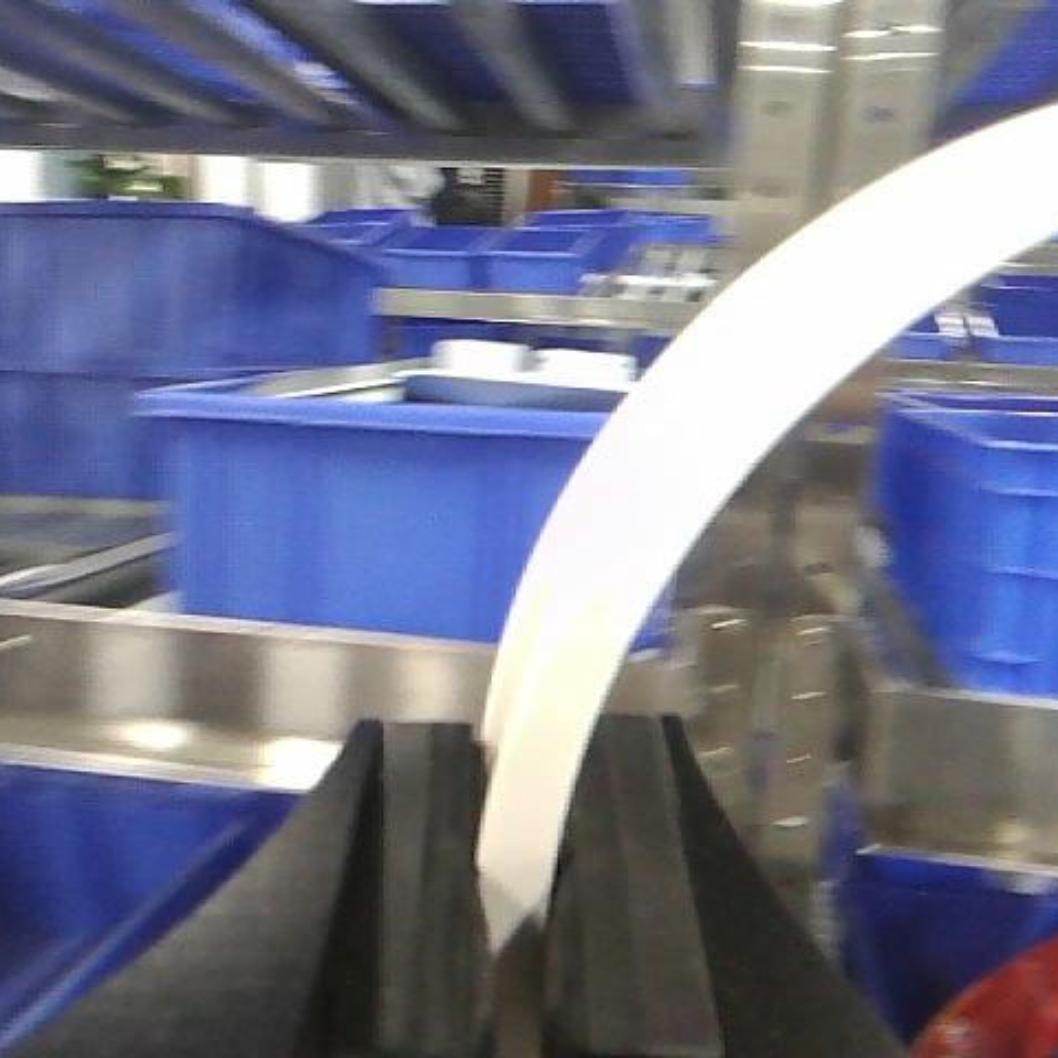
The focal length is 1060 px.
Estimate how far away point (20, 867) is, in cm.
118.3
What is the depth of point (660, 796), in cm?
9.7
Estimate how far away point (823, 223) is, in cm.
10.2
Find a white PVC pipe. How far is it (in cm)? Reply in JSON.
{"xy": [779, 340], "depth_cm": 9.7}
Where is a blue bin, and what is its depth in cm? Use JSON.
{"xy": [113, 287], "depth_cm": 103.2}
